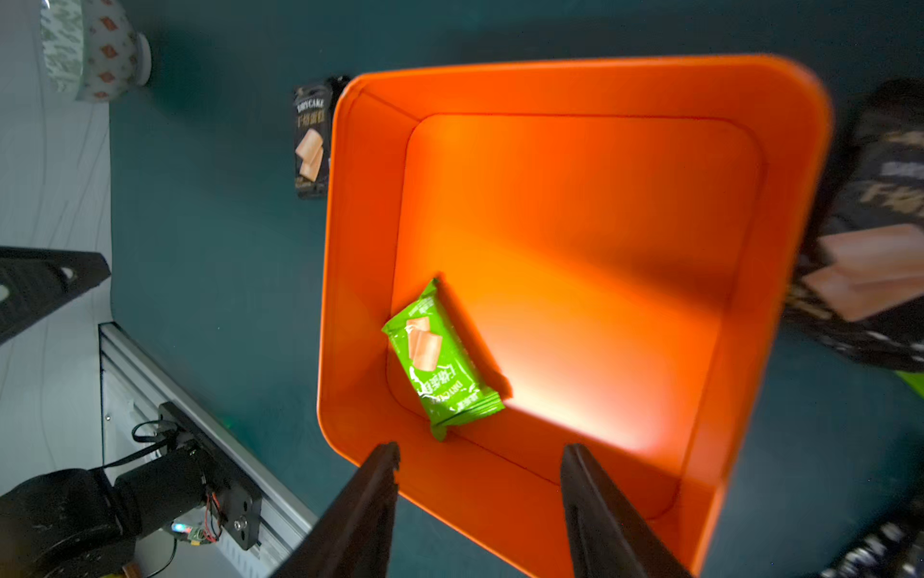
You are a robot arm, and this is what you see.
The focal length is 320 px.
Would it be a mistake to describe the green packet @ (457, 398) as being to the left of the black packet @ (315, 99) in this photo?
Yes.
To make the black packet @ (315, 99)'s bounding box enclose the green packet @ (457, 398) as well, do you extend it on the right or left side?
Right.
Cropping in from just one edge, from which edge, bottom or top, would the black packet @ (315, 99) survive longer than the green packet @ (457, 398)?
Bottom.
